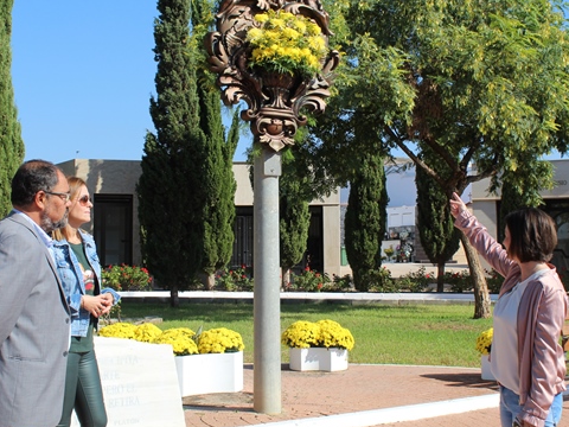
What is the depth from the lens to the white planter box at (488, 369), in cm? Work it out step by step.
Edges: (482, 355), (488, 381)
True size across the line of sight: about 30.8 cm
Size in pixels = sqrt((488 - 482)^2 + (381 - 355)^2) = 27 px
Focal length: about 790 px
Depth = focal length * true size / size in pixels = 790 * 30.8 / 27 = 901.2 cm
